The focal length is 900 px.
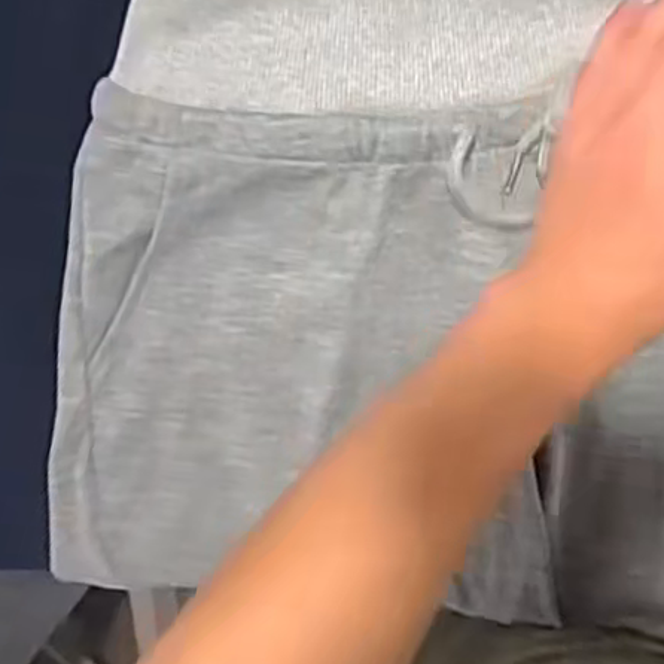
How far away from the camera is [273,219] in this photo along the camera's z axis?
42.8 centimetres

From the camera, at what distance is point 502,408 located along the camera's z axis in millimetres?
344

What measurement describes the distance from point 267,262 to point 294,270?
0.045 feet

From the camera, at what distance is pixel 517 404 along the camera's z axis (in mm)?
344

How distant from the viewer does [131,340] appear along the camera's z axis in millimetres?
456

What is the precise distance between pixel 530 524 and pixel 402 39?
237mm

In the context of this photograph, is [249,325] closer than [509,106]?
No

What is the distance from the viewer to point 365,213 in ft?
1.384

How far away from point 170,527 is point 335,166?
199mm

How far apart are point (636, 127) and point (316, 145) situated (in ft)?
0.483

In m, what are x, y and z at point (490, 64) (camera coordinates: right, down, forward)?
(0.072, -0.122, 0.392)

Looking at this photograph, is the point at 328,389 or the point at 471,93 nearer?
the point at 471,93

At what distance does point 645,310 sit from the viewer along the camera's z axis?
1.119 feet

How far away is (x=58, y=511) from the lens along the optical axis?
19.25 inches

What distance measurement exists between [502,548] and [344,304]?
139mm

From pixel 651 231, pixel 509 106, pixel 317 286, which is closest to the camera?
pixel 651 231

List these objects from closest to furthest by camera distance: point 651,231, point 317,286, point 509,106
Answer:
point 651,231 < point 509,106 < point 317,286

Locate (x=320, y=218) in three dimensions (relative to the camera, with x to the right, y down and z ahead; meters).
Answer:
(-0.005, -0.055, 0.424)

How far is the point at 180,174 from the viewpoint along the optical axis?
1.371 ft

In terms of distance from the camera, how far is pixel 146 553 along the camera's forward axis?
1.610 feet

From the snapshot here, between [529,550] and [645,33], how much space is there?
0.816 ft

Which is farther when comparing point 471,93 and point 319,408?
point 319,408

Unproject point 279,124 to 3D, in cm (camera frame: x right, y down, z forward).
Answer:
(-2.4, -9.6, 40.8)
